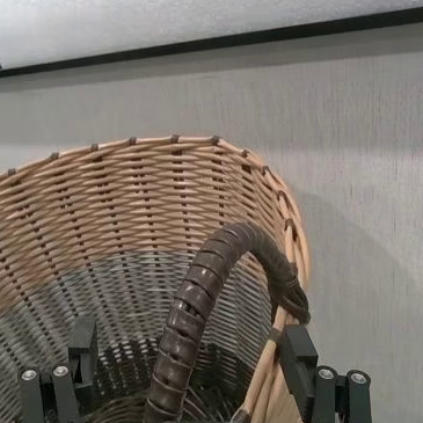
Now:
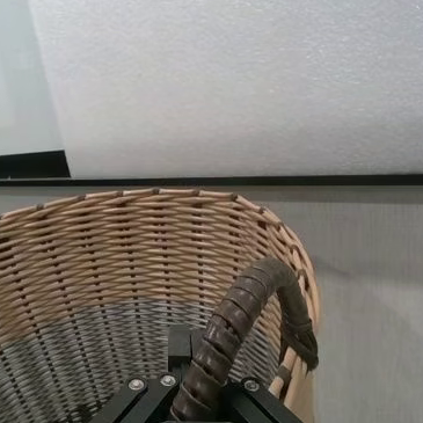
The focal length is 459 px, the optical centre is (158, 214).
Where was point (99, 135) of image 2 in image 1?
[23, 10]
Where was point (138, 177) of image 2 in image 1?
[73, 57]
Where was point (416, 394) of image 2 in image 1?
[379, 268]
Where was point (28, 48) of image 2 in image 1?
out of view
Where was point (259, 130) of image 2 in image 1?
out of view
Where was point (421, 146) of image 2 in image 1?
out of view
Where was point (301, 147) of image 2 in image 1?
out of view
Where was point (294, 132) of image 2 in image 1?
out of view
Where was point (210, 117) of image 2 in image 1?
out of view
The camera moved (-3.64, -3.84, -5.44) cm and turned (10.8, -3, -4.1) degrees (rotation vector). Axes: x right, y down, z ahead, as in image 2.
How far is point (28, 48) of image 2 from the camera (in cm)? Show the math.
Same point in image 1: out of view, so can't triangulate
Estimated depth ≈ 73.9 cm
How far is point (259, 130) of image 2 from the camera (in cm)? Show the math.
Same point in image 1: out of view, so can't triangulate
Estimated depth ≈ 51.6 cm
